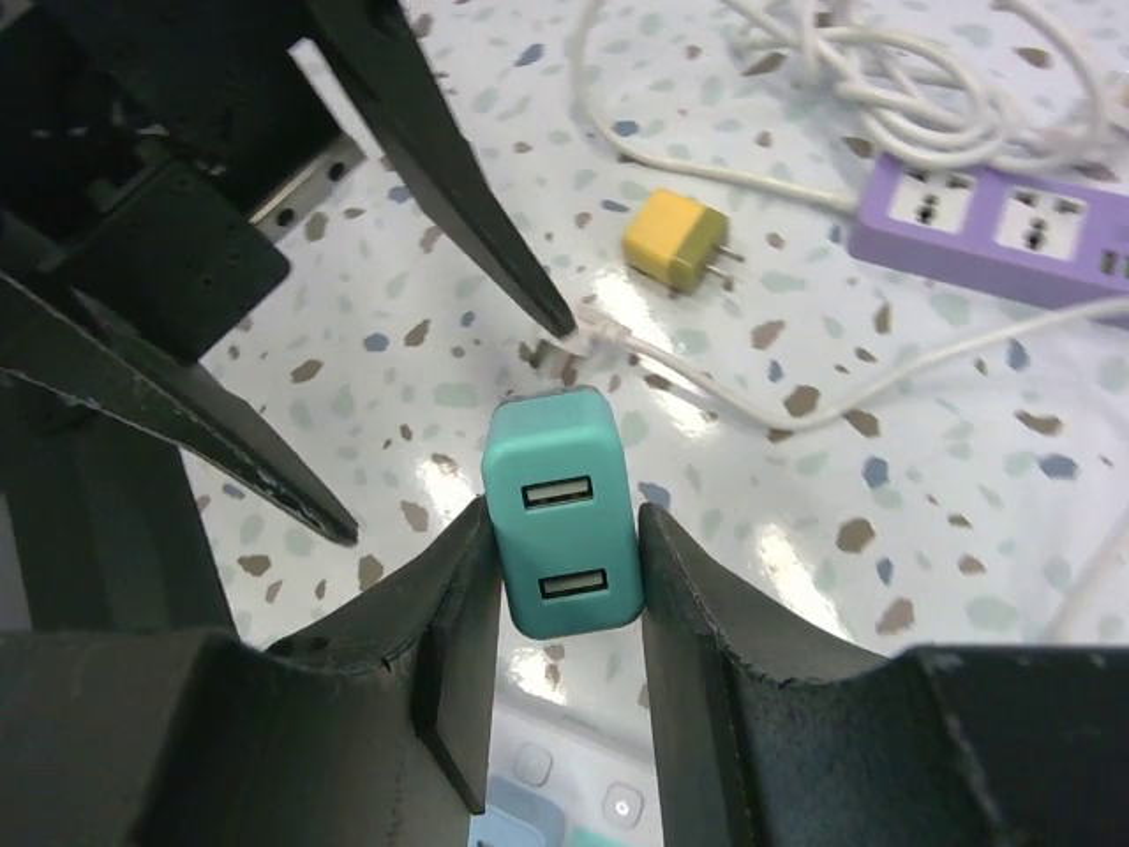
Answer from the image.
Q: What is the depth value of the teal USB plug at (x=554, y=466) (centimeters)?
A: Maybe 11.9cm.
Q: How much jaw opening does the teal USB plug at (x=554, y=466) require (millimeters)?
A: Around 25mm across.
